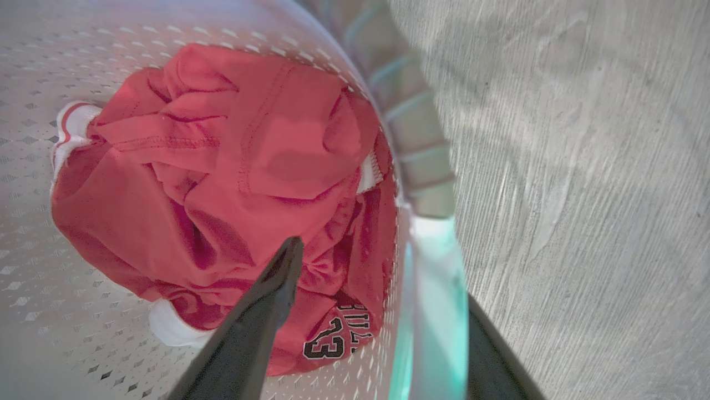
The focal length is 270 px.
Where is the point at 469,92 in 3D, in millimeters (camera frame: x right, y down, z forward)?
(81, -73, 189)

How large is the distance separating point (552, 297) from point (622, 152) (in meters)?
0.117

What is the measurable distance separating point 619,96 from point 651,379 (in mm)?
232

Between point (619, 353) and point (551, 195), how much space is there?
0.486ft

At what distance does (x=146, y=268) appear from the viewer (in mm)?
193

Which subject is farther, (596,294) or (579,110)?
(596,294)

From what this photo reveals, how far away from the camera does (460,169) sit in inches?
8.02

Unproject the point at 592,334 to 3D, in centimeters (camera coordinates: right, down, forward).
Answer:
(19.2, 11.0, 21.2)

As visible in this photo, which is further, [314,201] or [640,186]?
[640,186]

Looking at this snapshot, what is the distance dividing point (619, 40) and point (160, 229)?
319 millimetres

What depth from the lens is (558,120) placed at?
18.2cm

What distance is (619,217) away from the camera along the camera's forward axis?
0.617 ft

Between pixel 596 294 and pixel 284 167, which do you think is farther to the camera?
pixel 596 294

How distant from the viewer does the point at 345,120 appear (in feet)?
0.484

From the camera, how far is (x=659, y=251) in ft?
0.612

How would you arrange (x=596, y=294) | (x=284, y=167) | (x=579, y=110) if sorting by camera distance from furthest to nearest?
(x=596, y=294), (x=579, y=110), (x=284, y=167)

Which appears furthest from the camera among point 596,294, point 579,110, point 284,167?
point 596,294

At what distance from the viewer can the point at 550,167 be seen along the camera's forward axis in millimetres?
190

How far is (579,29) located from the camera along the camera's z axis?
16.6cm

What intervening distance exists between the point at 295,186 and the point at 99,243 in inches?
6.45

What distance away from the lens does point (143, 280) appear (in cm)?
20.4

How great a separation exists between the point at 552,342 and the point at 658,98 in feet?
0.637

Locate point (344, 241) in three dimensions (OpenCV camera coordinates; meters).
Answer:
(-0.006, 0.030, 0.188)
